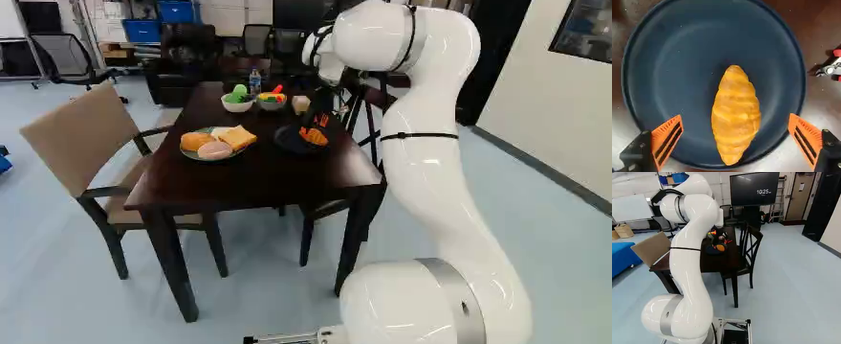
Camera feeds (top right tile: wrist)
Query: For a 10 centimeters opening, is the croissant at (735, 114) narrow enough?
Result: Yes
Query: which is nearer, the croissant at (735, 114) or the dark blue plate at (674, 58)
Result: croissant
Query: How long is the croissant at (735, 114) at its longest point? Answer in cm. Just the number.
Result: 13.9
